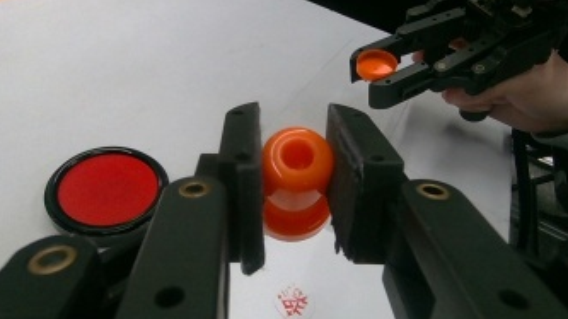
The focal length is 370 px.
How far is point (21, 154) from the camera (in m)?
0.236
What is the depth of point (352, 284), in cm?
22.0
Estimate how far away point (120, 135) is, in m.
0.266
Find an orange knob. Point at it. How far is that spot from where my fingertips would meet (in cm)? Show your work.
Where the fingertips would meet: pixel (284, 154), depth ≈ 10.8 cm
Orange knob: pixel (295, 149), depth ≈ 10.0 cm
Forward = object depth - fingertip depth = 10.0 - 10.8 = -0.8 cm
Right of the fingertips ≈ 0.3 cm
Down from the fingertips ≈ -0.1 cm
Distance = √(forward² + right² + down²) = √((-0.8)² + 0.3² + (-0.1)²) = 0.9 cm
